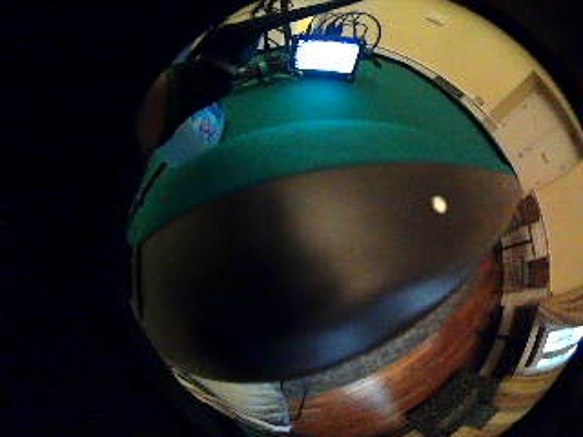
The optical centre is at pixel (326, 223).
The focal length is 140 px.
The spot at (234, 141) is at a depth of 3 inches.
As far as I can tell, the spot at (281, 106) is 6 inches from the camera.
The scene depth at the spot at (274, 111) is 6 inches.
